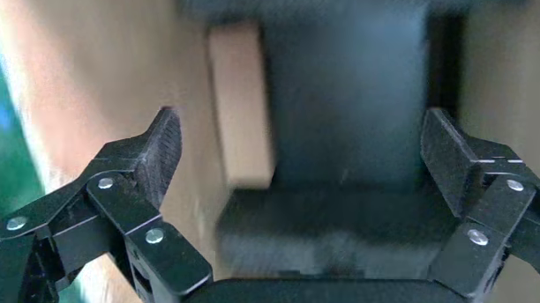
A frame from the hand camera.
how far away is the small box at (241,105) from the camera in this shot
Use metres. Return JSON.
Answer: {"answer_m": 0.424}
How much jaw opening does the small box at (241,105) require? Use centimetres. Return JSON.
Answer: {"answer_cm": 6.1}
